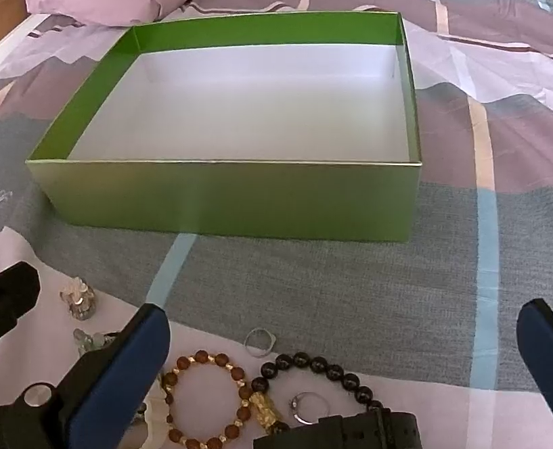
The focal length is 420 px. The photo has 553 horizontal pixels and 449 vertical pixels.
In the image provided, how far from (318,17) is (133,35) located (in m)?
0.19

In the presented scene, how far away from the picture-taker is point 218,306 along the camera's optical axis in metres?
0.26

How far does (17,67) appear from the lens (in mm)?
553

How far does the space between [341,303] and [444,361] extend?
0.07 metres

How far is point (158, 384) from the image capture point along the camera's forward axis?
0.755 feet

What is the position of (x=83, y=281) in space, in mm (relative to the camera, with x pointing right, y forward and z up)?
(-136, 270, -42)

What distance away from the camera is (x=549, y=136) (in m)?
0.29

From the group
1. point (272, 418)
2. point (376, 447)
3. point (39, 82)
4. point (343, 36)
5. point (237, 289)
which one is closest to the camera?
point (376, 447)

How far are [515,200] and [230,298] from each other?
215 mm

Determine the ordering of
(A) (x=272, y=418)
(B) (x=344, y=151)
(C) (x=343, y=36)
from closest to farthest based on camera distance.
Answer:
(A) (x=272, y=418), (B) (x=344, y=151), (C) (x=343, y=36)

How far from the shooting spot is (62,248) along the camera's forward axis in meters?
0.31

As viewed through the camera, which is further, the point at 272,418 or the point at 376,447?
the point at 272,418

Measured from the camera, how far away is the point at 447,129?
0.33 m

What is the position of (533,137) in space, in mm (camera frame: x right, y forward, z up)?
(215, 299, 71)

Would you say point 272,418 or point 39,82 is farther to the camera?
point 39,82

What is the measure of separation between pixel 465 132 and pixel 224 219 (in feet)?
0.70

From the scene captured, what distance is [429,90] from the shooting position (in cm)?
36.3

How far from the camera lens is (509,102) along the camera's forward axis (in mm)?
323

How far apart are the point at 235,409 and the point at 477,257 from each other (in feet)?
0.59

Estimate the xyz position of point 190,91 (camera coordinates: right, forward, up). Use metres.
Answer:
(-0.092, 0.412, 0.135)

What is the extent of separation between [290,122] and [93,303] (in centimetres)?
22.3

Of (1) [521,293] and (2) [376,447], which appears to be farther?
(1) [521,293]

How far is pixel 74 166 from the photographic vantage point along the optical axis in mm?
257
